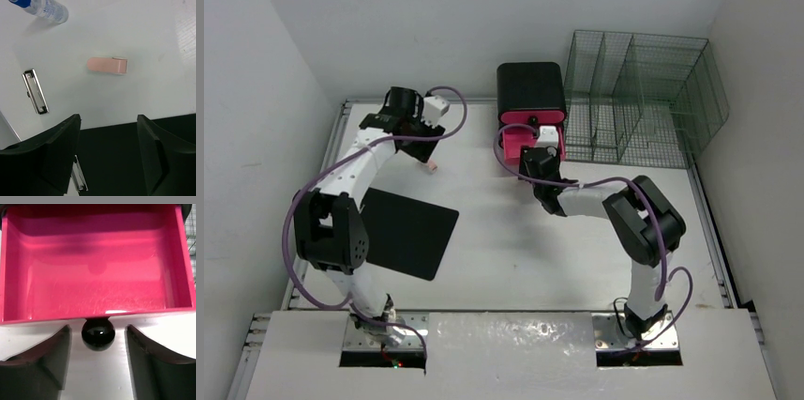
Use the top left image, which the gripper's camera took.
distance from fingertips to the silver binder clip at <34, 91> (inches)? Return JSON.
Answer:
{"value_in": 9.9}
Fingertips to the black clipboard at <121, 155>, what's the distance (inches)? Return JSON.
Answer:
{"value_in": 8.2}
